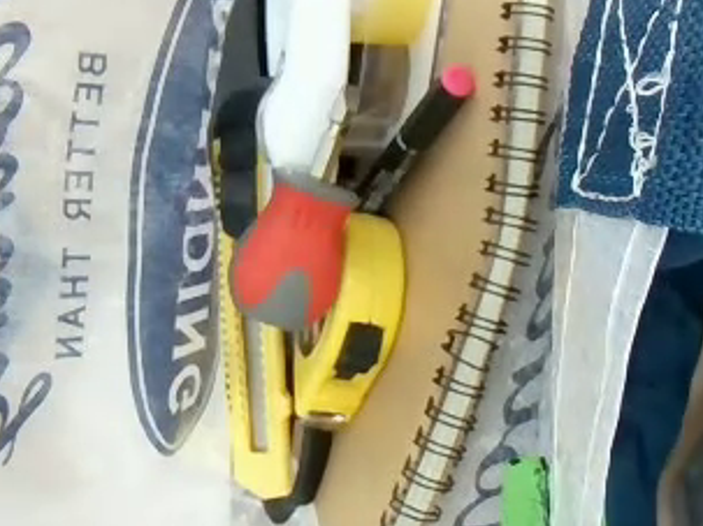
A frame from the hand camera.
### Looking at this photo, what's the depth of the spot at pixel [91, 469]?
Roughly 25.0 cm

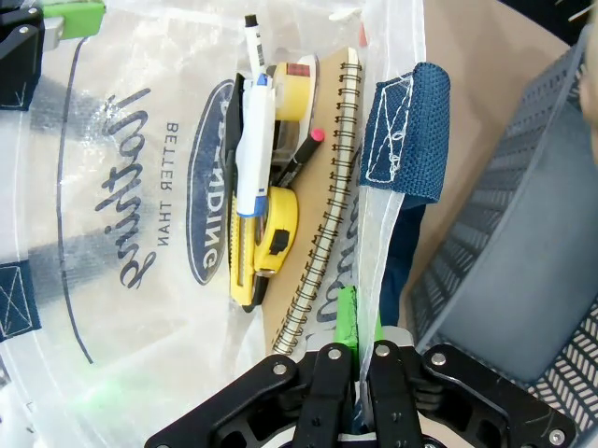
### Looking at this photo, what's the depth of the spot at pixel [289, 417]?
Roughly 9.6 cm

